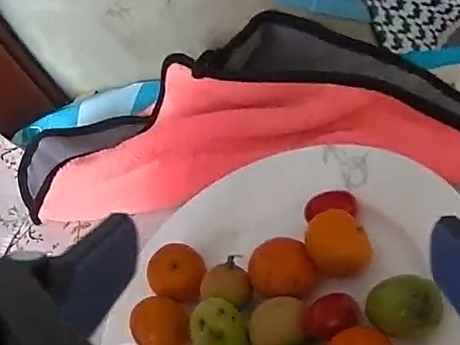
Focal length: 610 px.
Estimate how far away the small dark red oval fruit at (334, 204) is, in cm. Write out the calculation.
Real size ≈ 2.6 cm
Endpoints: (305, 208), (357, 201)
Size in pixels = √((357 − 305)² + (208 − 201)²) = 52 px
Distance from the camera = focal length × real size ÷ size in pixels = 610 × 2.6 ÷ 52 = 30.5 cm
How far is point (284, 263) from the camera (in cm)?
27.3
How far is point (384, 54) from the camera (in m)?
0.380
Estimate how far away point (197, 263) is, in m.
0.306
